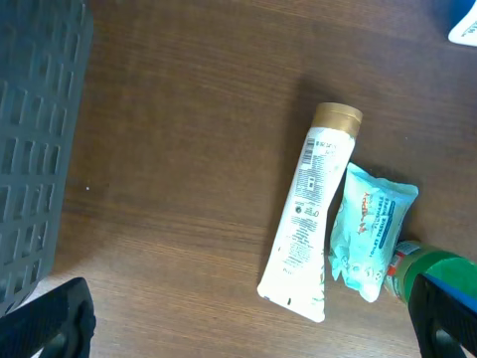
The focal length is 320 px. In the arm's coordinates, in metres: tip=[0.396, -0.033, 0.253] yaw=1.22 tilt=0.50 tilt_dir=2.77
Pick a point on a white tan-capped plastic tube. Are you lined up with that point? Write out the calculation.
White tan-capped plastic tube: at (293, 279)
Spot straight below the gripper: (249, 219)
Error right in the image ~ 0.044 m
Error up in the image ~ -0.057 m
Image right, in the arm's axes = (cos(yaw), sin(yaw)) = (cos(1.22), sin(1.22)) = (0.344, 0.939)
Image up, in the arm's axes = (-sin(yaw), cos(yaw)) = (-0.939, 0.344)
Move = error right * image right + error up * image up = 0.044 * (0.344, 0.939) + (-0.057) * (-0.939, 0.344) = (0.069, 0.022) m
Goal = tip + move = (0.396, -0.033) + (0.069, 0.022) = (0.465, -0.011) m
Distance to move = sqrt(0.069**2 + 0.022**2) = 0.072 m
Lined up (within 0.02 m)? 0.072 >= 0.02, so no
